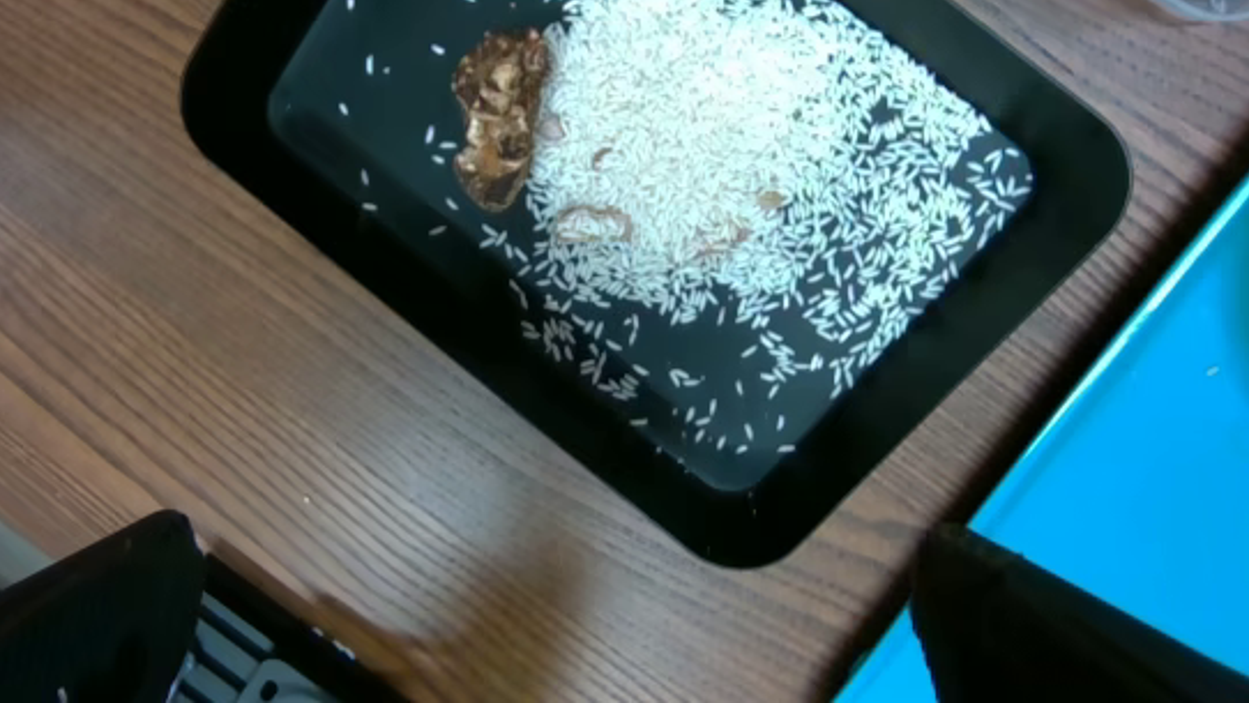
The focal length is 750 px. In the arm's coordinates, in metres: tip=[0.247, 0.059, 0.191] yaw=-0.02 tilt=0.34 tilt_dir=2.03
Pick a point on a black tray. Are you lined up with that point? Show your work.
Black tray: pixel (738, 505)
Going straight down, the gripper lands at: (640, 305)
Offset right in the picture ≈ 0.041 m
Offset up in the picture ≈ -0.076 m
Picture right, in the arm's axes = (cos(yaw), sin(yaw)) = (cos(-0.02), sin(-0.02)) = (1.000, -0.020)
Picture up, in the arm's axes = (-sin(yaw), cos(yaw)) = (0.020, 1.000)
Move = offset right × picture right + offset up × picture up = 0.041 × (1.000, -0.020) + (-0.076) × (0.020, 1.000) = (0.039, -0.077) m
New position = tip + move = (0.247, 0.059) + (0.039, -0.077) = (0.286, -0.018) m
Distance to move = √(0.039² + (-0.077)²) = 0.086 m
Lined up (within 0.02 m)? 0.086 ≥ 0.02, so no
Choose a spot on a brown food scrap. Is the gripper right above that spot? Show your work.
Brown food scrap: pixel (503, 67)
Going straight down, the gripper lands at: (640, 305)
Offset right in the picture ≈ -0.047 m
Offset up in the picture ≈ 0.084 m
Picture right, in the arm's axes = (cos(yaw), sin(yaw)) = (cos(-0.02), sin(-0.02)) = (1.000, -0.020)
Picture up, in the arm's axes = (-sin(yaw), cos(yaw)) = (0.020, 1.000)
Move = offset right × picture right + offset up × picture up = -0.047 × (1.000, -0.020) + 0.084 × (0.020, 1.000) = (-0.045, 0.085) m
New position = tip + move = (0.247, 0.059) + (-0.045, 0.085) = (0.202, 0.144) m
Distance to move = √((-0.045)² + 0.085²) = 0.096 m
Lined up (within 0.02 m)? 0.096 ≥ 0.02, so no
